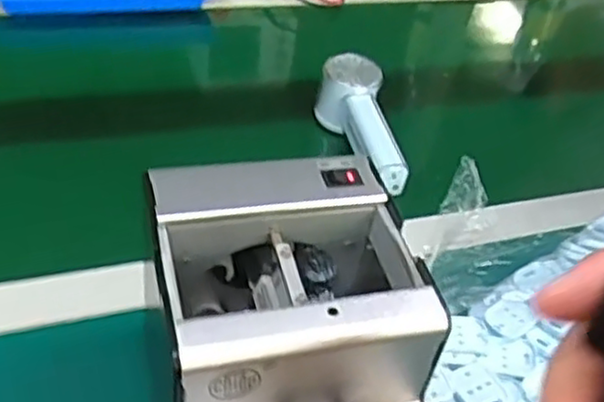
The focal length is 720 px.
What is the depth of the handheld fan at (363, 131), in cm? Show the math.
Edge pixels: (352, 53), (392, 196)
Physical span ≈ 13.6 cm
Apparent span = √((392 − 352)² + (196 − 53)²) = 148 px
Depth = focal length × physical span / apparent span = 720 × 13.6 / 148 = 66.2 cm
